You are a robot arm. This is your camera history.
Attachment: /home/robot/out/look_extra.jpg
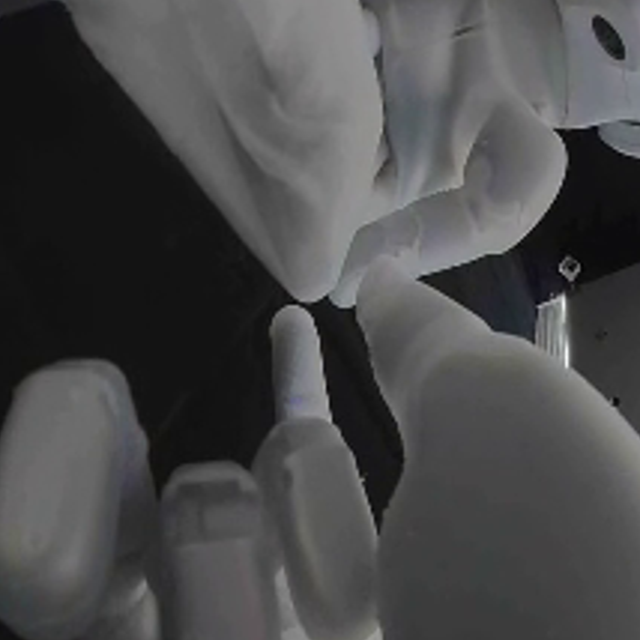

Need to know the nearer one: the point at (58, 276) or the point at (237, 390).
The closer one is the point at (58, 276).
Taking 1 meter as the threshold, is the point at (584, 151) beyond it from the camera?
yes
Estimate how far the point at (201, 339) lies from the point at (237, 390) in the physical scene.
Best guess: 0.091 meters.
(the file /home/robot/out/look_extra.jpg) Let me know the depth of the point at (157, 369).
Somewhere near 0.571 meters.
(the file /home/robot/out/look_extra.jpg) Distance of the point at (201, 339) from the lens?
Somewhere near 0.640 meters.
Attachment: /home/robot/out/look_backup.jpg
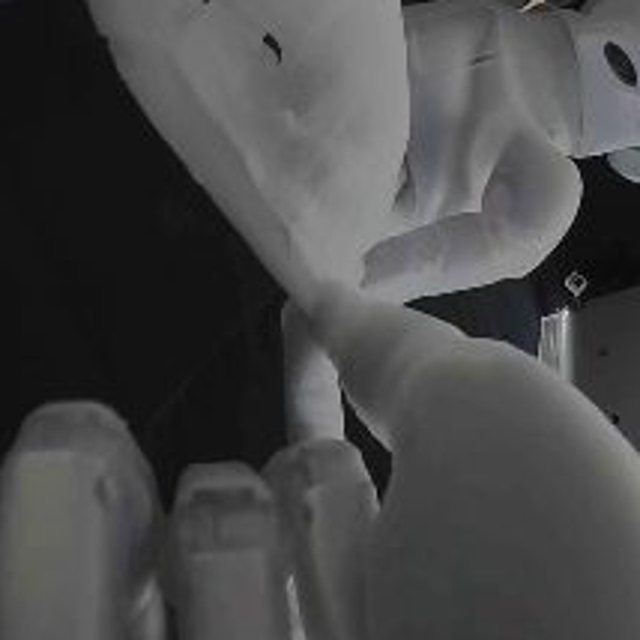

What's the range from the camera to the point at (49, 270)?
It's 0.475 meters away.
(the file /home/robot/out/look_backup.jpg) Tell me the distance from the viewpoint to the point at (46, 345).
I'd say 0.456 meters.
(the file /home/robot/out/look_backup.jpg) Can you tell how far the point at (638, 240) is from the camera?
Looks like 2.008 meters.
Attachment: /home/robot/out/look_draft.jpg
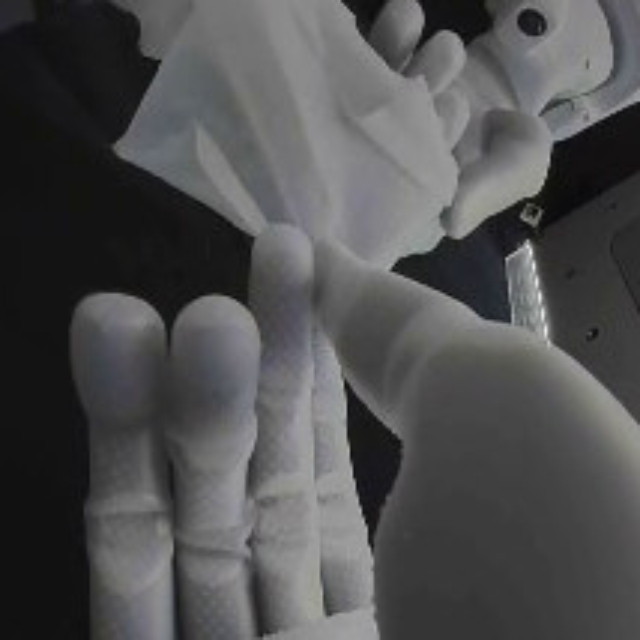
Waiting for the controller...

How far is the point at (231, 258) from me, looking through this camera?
The camera is 0.791 meters from the point at (231, 258).
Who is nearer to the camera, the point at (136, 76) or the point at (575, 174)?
That's the point at (136, 76).
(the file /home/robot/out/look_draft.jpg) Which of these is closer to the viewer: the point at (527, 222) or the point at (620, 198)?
The point at (620, 198) is the nearer one.
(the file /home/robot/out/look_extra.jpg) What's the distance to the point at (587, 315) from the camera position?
The point at (587, 315) sits about 2.056 meters away.
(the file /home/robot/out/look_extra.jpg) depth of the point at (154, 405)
I'd say 0.552 meters.
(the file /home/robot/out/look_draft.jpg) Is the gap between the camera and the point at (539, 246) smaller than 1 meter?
no
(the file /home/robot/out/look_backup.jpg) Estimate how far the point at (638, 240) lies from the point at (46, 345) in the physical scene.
I'd say 2.808 meters.
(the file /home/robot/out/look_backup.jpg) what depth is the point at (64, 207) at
Maybe 0.504 meters.
